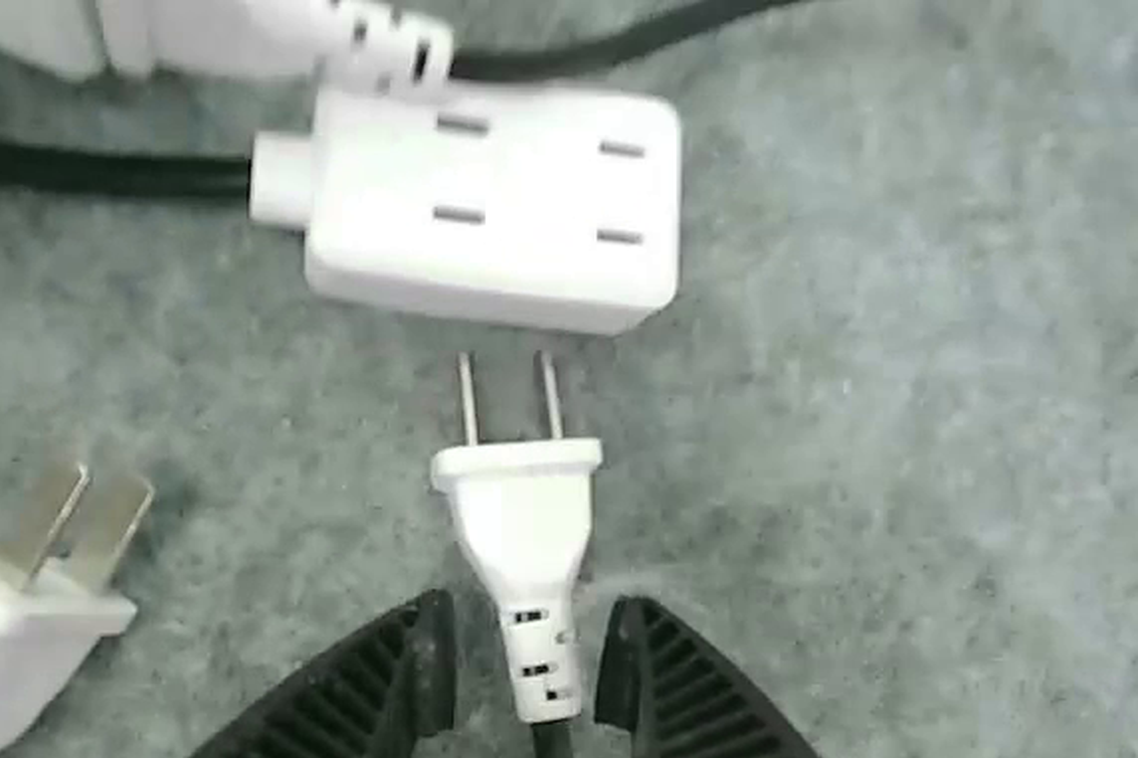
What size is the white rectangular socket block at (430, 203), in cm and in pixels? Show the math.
True size: about 5.7 cm
Edges: (251, 195), (678, 215)
Size in the image = sqrt((678 - 251)^2 + (215 - 195)^2) = 427 px
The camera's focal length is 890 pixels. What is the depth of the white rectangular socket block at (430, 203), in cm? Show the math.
Depth = focal length * true size / size in the image = 890 * 5.7 / 427 = 11.9 cm
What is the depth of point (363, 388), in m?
0.129
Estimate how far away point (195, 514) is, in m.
0.122
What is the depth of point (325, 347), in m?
0.127
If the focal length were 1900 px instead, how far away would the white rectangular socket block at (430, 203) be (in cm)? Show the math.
Depth = focal length * true size / size in the image = 1900 * 5.7 / 427 = 25.4 cm
